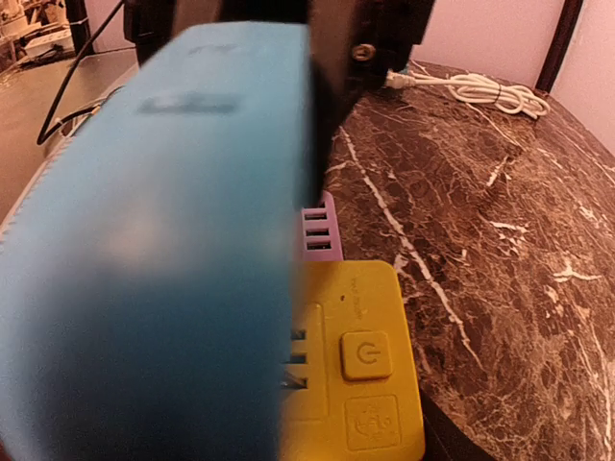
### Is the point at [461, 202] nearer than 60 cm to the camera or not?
yep

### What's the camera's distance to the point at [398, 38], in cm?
10.3

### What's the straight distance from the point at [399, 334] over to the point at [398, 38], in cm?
10.0

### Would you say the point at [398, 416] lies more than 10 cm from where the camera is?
nope

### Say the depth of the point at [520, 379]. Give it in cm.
15.6

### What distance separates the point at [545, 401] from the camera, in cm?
14.4

